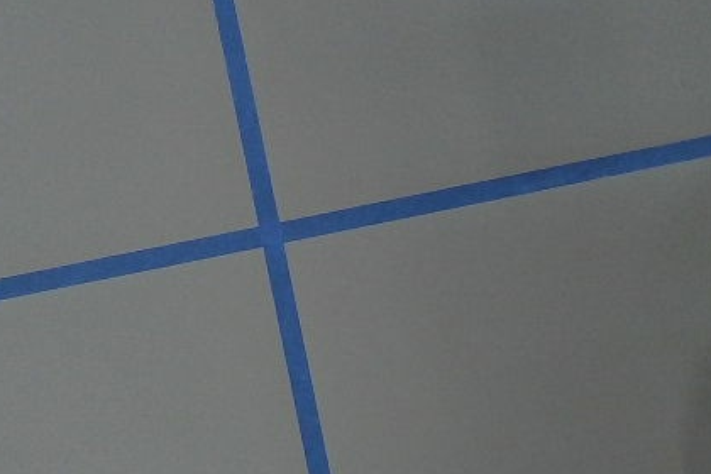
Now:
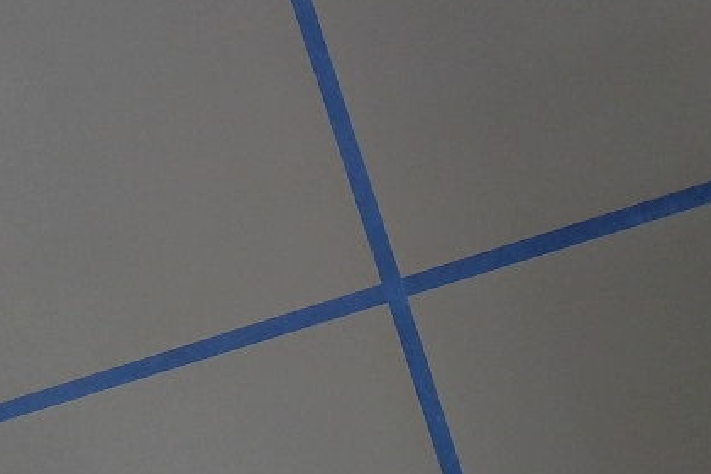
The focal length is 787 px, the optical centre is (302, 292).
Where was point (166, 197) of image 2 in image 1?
[36, 110]
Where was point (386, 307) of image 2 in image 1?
[261, 251]
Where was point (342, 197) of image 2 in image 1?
[227, 132]
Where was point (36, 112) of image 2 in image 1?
out of view
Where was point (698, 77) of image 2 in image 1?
[586, 58]
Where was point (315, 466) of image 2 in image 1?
[164, 421]
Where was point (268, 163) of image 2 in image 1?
[152, 88]
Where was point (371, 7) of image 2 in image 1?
out of view
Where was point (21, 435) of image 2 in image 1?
out of view
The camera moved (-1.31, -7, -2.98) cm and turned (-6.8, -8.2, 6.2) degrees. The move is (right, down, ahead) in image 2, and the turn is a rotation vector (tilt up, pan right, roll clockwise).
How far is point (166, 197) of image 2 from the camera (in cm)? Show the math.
In image 1: (36, 110)
Lens distortion: small
Corrected for the turn = (36, 110) rotated by (6.8, 8.2, -6.2) degrees = (127, 42)
Shift in y = 42 - 197 = -155 px
Pixels from centre = 42 - 292 = -250 px
Depth = (focal length × move down - pixels from centre × move ahead) / shift = (787 × (-7) - (-250) × (-2.98)) / (-155) = (-5509 - 745) / (-155) = -6254 / (-155) = 40.3 cm
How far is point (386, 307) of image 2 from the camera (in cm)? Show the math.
In image 1: (261, 251)
Lens distortion: small
Corrected for the turn = (261, 251) rotated by (6.8, 8.2, -6.2) degrees = (365, 155)
Shift in y = 155 - 307 = -152 px
Pixels from centre = 155 - 292 = -137 px
Depth = (focal length × move down - pixels from centre × move ahead) / shift = (787 × (-7) - (-137) × (-2.98)) / (-152) = (-5509 - 408.26) / (-152) = -5917.26 / (-152) = 38.9 cm
